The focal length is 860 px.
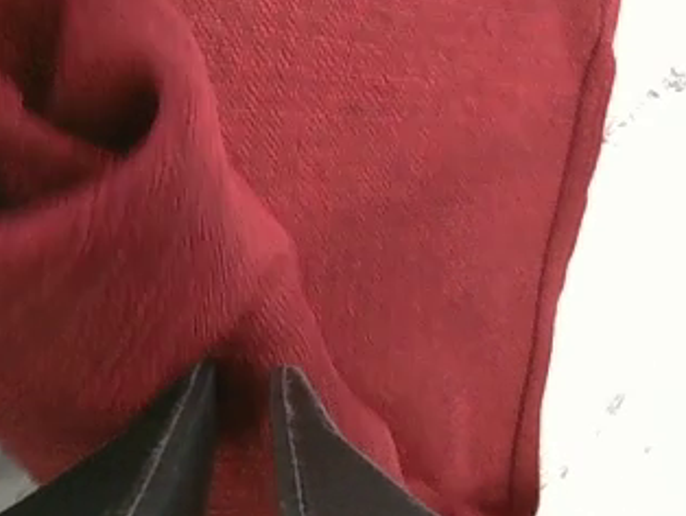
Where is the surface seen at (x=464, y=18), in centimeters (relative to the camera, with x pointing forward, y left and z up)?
(19.0, -2.6, 5.2)

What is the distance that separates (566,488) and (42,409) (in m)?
0.252

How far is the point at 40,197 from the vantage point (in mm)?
111

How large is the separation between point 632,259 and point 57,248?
24.3cm

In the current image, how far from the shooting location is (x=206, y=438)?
135 mm

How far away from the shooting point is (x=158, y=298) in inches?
4.67

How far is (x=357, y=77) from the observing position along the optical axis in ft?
0.558

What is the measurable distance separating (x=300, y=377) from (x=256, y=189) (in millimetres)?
40

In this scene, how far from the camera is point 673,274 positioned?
0.339 m

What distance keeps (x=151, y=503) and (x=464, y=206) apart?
0.138 m

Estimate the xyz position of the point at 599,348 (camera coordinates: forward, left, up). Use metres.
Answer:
(0.310, -0.090, -0.032)

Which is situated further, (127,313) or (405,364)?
(405,364)

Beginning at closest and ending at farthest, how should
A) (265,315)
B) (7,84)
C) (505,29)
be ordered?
1. (7,84)
2. (265,315)
3. (505,29)

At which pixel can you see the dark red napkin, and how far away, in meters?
(379,114), 0.178 meters

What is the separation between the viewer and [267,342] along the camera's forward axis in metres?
0.137

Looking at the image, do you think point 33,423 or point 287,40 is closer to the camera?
point 33,423

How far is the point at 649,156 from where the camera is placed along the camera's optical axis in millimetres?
292

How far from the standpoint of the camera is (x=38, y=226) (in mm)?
105
